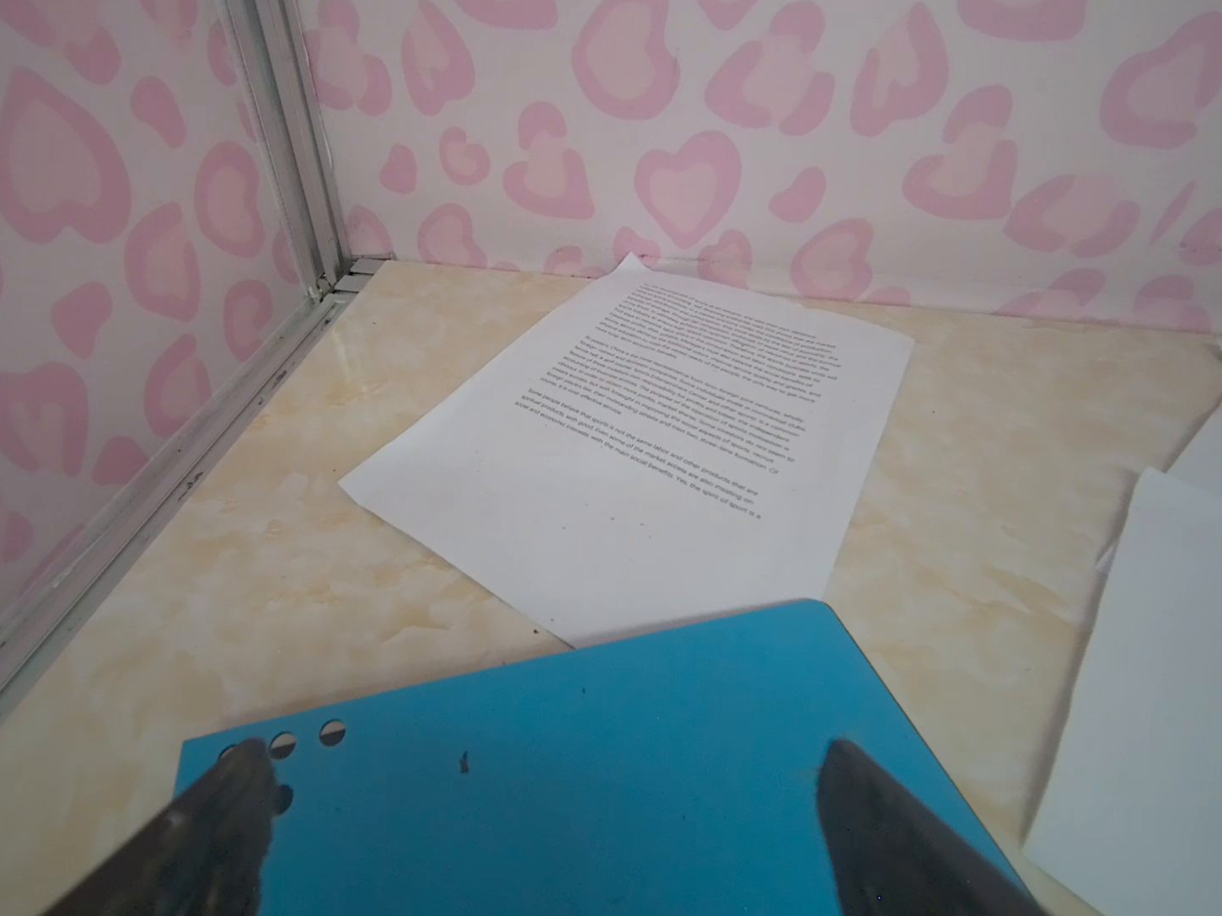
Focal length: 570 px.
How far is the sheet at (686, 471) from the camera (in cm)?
29.3
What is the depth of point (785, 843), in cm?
16.5
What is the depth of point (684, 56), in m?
0.364
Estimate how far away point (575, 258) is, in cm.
45.8
